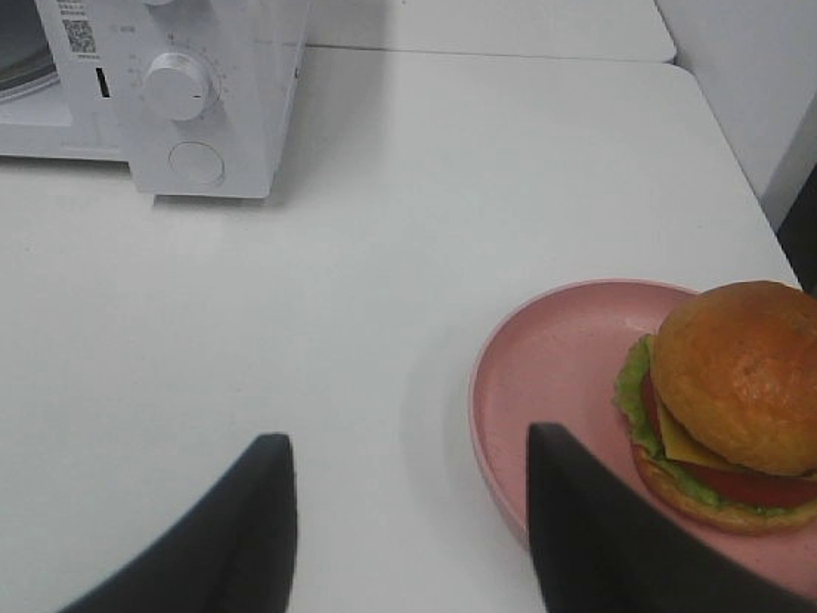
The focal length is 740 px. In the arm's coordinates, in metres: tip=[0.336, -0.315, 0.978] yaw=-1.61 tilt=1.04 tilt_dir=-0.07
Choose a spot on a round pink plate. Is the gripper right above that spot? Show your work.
Round pink plate: pixel (550, 387)
Spot straight below the gripper: below the picture
Error right in the picture ~ 0.106 m
Error up in the picture ~ 0.166 m
Picture right, in the arm's axes = (cos(yaw), sin(yaw)) = (cos(-1.61), sin(-1.61)) = (-0.039, -0.999)
Picture up, in the arm's axes = (-sin(yaw), cos(yaw)) = (0.999, -0.039)
Move = error right * picture right + error up * picture up = 0.106 * (-0.039, -0.999) + 0.166 * (0.999, -0.039) = (0.162, -0.112) m
Target = tip + move = (0.336, -0.315) + (0.162, -0.112) = (0.498, -0.427) m
Length of the move = sqrt(0.162**2 + (-0.112)**2) = 0.197 m
Lined up (within 0.02 m)? 0.197 >= 0.02, so no
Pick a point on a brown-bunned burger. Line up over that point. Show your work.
Brown-bunned burger: pixel (749, 402)
Spot straight below the gripper: below the picture
Error right in the picture ~ 0.163 m
Error up in the picture ~ 0.107 m
Picture right, in the arm's axes = (cos(yaw), sin(yaw)) = (cos(-1.61), sin(-1.61)) = (-0.039, -0.999)
Picture up, in the arm's axes = (-sin(yaw), cos(yaw)) = (0.999, -0.039)
Move = error right * picture right + error up * picture up = 0.163 * (-0.039, -0.999) + 0.107 * (0.999, -0.039) = (0.101, -0.167) m
Target = tip + move = (0.336, -0.315) + (0.101, -0.167) = (0.437, -0.482) m
Length of the move = sqrt(0.101**2 + (-0.167)**2) = 0.195 m
Lined up before the move (within 0.02 m)? 0.195 >= 0.02, so no
